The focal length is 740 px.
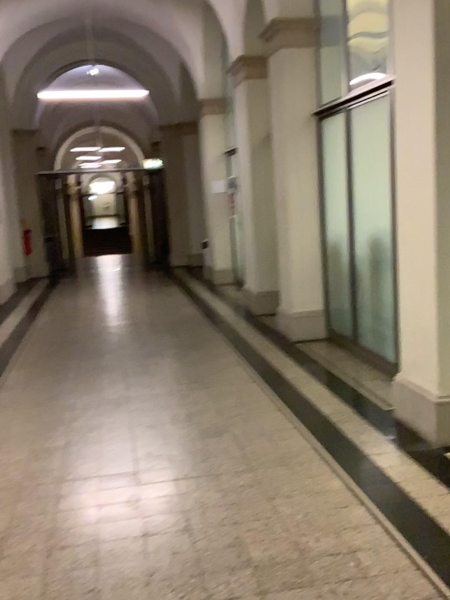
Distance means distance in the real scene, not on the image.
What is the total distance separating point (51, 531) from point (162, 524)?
50 centimetres

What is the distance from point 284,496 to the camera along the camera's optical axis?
3.53 metres

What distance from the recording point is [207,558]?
9.72ft

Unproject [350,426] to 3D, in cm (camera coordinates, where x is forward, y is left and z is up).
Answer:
(446, -76, -77)

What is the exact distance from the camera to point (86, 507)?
3545 millimetres

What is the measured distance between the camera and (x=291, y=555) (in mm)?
2953

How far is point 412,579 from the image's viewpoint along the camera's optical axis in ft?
8.83

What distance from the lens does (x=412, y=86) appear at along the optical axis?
424 centimetres

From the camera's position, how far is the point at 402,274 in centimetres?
457

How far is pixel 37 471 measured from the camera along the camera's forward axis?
159 inches

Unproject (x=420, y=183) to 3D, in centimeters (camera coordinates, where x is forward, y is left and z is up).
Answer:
(422, -112, 67)

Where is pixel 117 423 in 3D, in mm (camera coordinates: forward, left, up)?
(4814, 695, -800)

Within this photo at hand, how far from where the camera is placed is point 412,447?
4.04 meters
